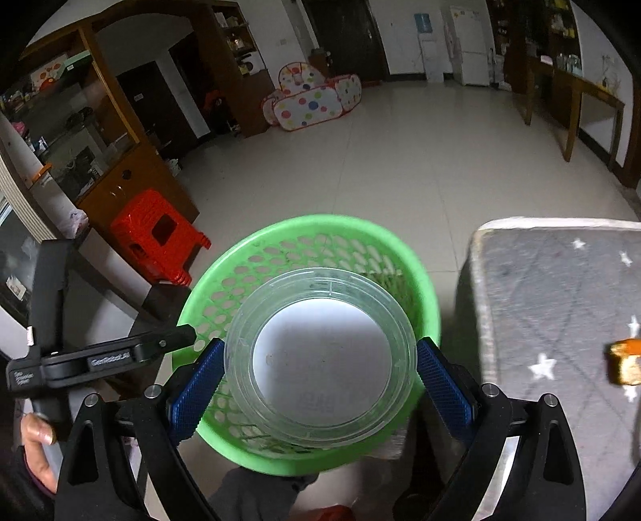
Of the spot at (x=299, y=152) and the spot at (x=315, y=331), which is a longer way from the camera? the spot at (x=299, y=152)
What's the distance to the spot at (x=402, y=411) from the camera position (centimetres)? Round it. about 14 centimetres
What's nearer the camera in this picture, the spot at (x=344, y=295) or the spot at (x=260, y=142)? the spot at (x=344, y=295)
